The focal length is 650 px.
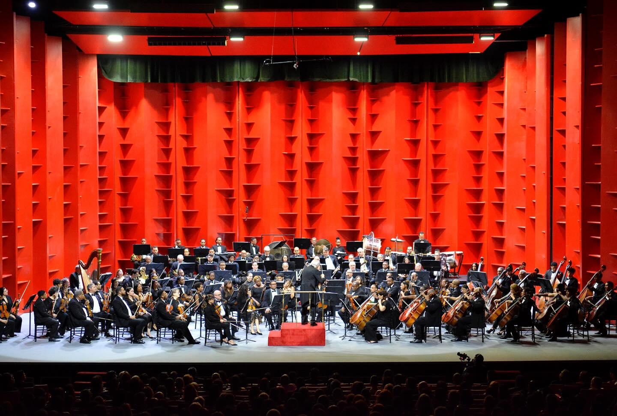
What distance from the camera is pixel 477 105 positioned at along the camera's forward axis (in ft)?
71.2

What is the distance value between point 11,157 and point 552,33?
14.5 m

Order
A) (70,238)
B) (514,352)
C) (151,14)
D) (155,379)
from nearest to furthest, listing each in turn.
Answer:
(155,379), (514,352), (151,14), (70,238)

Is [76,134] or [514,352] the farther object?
[76,134]

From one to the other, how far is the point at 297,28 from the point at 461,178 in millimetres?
7797

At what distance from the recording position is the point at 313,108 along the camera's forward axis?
22188 millimetres

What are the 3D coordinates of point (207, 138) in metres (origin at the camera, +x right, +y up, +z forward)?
(-3.40, 2.35, 21.84)

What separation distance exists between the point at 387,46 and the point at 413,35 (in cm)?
167

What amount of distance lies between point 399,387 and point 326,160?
15.1m

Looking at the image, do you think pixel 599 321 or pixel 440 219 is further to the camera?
pixel 440 219

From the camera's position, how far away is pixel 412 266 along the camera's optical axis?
16094mm

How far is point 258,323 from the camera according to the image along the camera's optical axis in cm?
1429

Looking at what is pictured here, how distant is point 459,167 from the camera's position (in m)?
21.5

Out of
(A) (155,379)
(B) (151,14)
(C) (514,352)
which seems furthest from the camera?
(B) (151,14)

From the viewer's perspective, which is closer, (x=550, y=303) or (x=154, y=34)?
(x=550, y=303)

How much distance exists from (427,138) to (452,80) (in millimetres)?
2032

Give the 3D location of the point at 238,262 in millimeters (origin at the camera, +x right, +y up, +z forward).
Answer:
(-1775, -1395, 16484)

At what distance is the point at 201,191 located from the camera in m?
22.0

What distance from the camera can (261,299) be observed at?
1434 centimetres

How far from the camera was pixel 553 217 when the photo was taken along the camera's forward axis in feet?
57.4

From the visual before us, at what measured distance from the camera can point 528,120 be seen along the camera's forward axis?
62.7 feet

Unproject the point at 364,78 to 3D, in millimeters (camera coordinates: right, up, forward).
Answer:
(1826, 4219, 21250)

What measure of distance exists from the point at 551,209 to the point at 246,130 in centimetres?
1017
